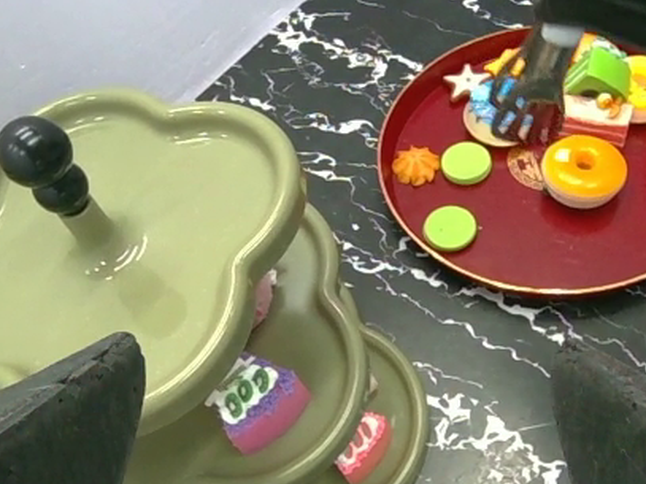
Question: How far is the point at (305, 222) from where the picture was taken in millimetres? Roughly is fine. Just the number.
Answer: 458

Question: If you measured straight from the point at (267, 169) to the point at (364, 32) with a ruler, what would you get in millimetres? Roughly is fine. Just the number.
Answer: 466

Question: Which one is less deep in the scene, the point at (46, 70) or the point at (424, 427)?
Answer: point at (424, 427)

